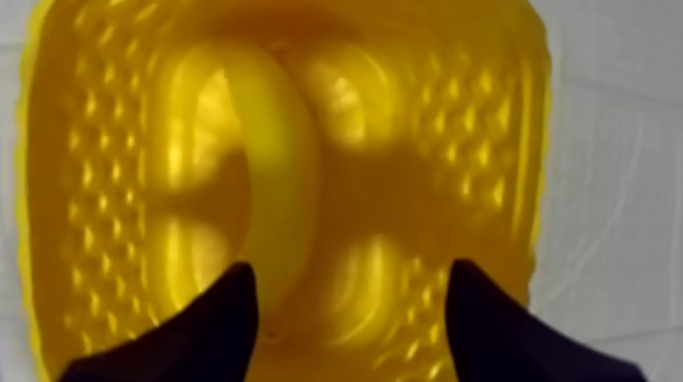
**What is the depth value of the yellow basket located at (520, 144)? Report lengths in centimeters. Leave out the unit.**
17.6

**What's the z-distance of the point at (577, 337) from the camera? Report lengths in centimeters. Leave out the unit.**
28.5

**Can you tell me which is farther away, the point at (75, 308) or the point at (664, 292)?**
point at (664, 292)

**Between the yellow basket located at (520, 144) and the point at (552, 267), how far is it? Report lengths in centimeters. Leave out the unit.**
13.4

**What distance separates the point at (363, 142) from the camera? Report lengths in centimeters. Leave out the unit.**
23.1

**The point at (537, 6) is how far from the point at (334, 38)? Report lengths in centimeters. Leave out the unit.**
13.3

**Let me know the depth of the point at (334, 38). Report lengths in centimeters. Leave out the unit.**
21.4

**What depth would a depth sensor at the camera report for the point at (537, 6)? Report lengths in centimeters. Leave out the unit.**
25.2

